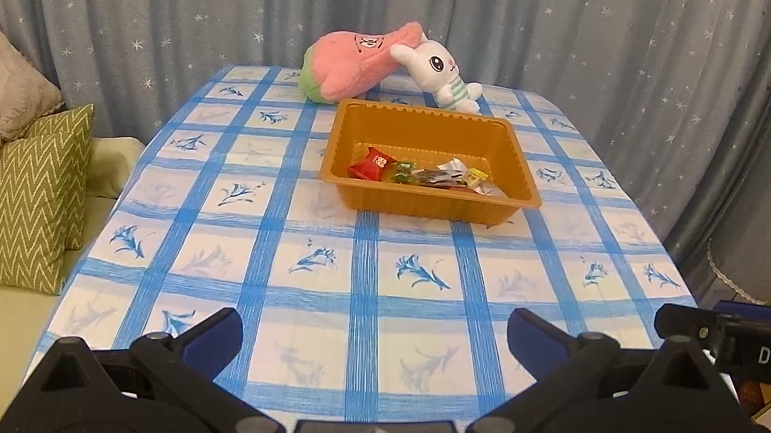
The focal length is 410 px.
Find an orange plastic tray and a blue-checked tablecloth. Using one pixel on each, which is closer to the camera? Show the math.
Orange plastic tray: pixel (506, 141), depth ≈ 58.4 cm
Blue-checked tablecloth: pixel (333, 261), depth ≈ 44.7 cm
Depths: 44.7 < 58.4
Answer: blue-checked tablecloth
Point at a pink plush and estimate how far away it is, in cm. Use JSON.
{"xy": [354, 60], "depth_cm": 68.5}
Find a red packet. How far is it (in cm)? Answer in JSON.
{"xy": [372, 163], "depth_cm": 55.8}
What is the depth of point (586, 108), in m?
0.992
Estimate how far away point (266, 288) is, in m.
0.407
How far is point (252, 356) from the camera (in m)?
0.343
